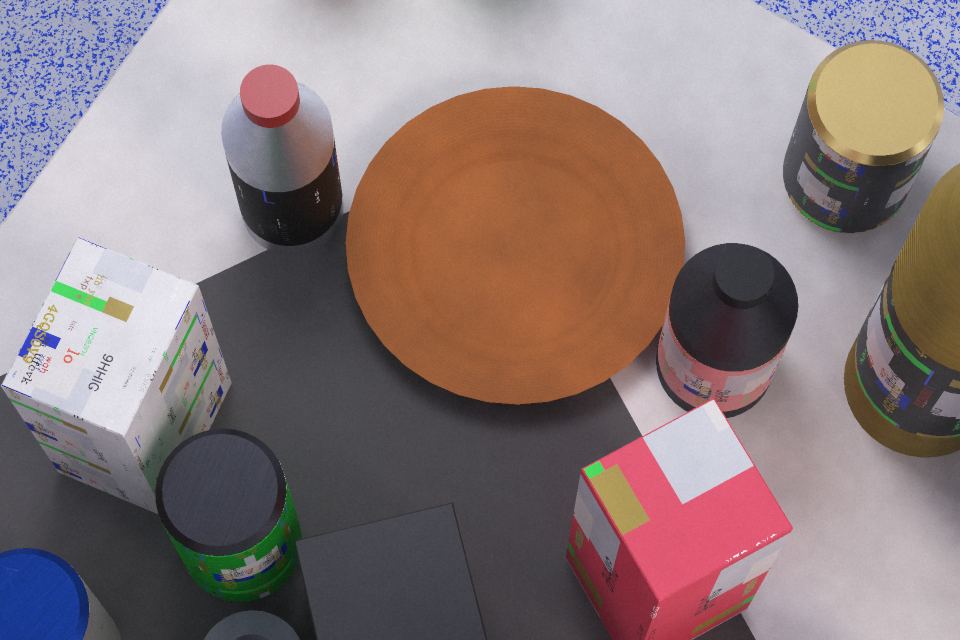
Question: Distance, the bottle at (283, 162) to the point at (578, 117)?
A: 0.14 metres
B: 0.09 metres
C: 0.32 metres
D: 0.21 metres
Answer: D: 0.21 metres

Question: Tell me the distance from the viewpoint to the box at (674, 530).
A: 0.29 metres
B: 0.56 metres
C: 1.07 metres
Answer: C: 1.07 metres

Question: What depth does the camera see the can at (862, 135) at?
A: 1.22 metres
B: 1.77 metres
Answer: A: 1.22 metres

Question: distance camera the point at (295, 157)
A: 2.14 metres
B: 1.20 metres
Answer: B: 1.20 metres

